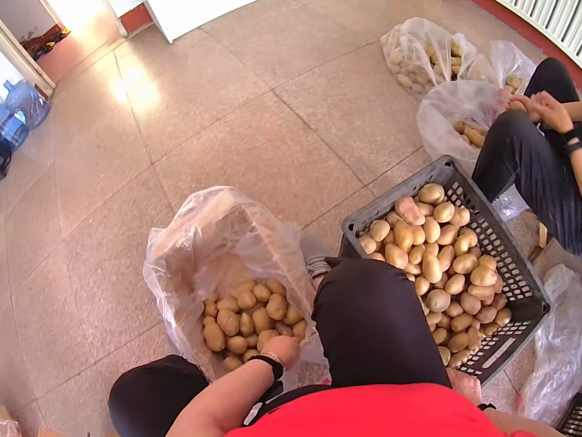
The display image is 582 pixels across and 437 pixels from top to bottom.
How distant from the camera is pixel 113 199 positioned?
1021mm

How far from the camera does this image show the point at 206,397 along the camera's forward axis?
352 millimetres

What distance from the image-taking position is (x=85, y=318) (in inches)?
33.75

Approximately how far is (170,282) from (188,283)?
0.109 m

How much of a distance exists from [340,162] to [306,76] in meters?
0.458

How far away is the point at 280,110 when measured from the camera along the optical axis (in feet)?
3.517

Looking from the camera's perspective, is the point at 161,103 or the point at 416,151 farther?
the point at 161,103

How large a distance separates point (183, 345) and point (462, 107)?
118.9cm

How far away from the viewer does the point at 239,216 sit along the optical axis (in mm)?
721

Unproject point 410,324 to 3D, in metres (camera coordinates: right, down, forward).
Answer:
(0.163, 0.142, 0.347)

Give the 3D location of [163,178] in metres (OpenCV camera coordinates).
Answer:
(-0.487, -0.154, 1.018)

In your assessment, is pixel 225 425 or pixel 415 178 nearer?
pixel 225 425

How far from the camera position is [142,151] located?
1.084m

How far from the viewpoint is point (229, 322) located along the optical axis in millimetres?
695

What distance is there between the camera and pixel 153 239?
2.482ft

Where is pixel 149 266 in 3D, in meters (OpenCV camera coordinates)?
(-0.363, 0.125, 0.669)

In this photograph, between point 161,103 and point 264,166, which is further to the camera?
point 161,103

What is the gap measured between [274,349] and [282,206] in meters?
0.492

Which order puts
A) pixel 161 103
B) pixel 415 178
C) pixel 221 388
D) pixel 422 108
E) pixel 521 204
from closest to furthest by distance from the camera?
pixel 221 388
pixel 415 178
pixel 521 204
pixel 422 108
pixel 161 103

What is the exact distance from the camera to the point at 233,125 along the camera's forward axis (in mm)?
1075

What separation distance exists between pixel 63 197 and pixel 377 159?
1427mm

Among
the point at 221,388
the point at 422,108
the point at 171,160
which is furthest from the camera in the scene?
the point at 171,160

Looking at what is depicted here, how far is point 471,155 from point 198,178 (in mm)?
918
